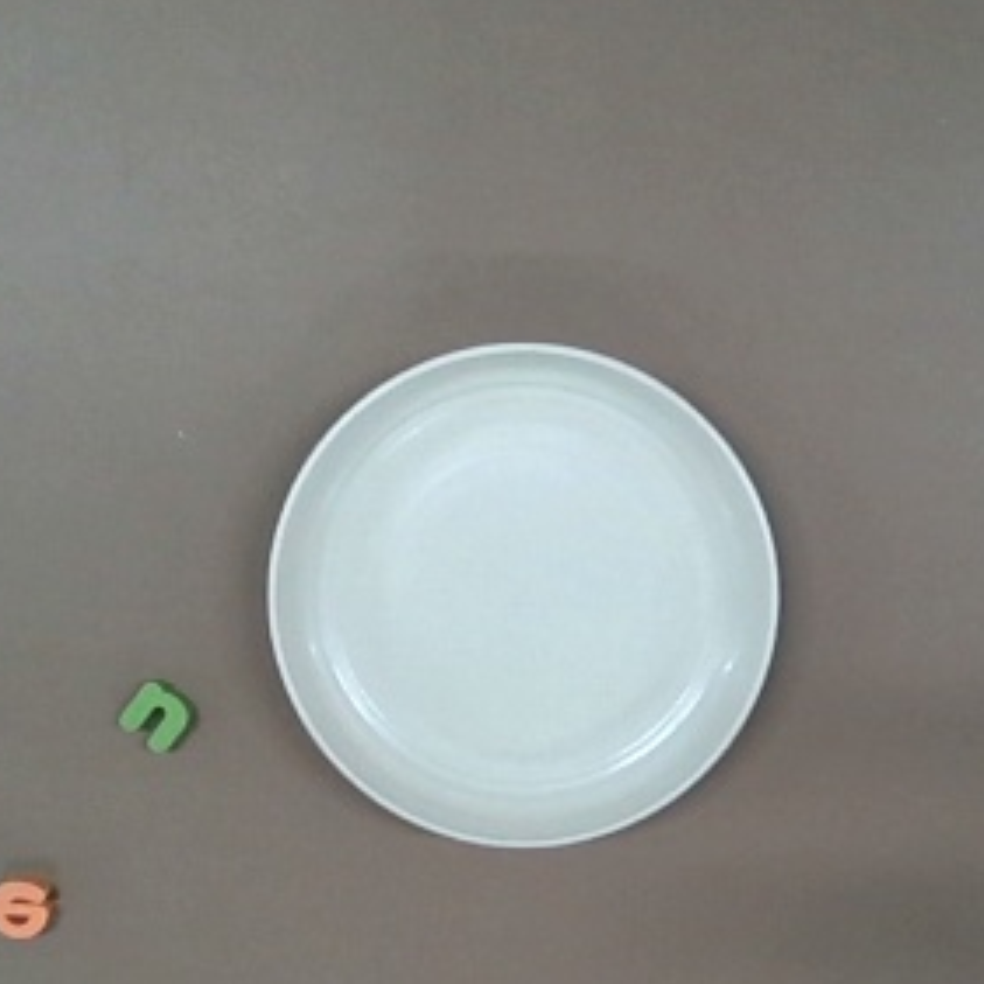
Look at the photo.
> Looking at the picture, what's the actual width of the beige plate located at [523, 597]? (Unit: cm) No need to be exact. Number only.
20
